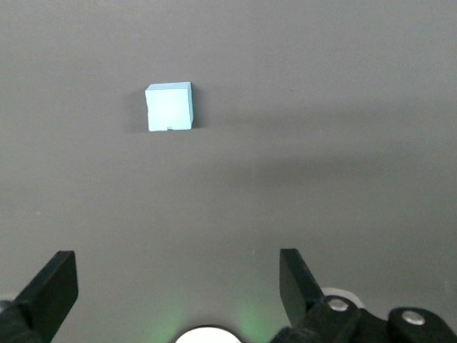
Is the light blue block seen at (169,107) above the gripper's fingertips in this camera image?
Yes.
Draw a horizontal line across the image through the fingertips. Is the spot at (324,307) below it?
Yes.
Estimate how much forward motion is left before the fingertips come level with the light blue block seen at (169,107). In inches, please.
Roughly 13.2 in.
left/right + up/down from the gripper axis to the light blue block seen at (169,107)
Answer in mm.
35 mm left; 80 mm up.
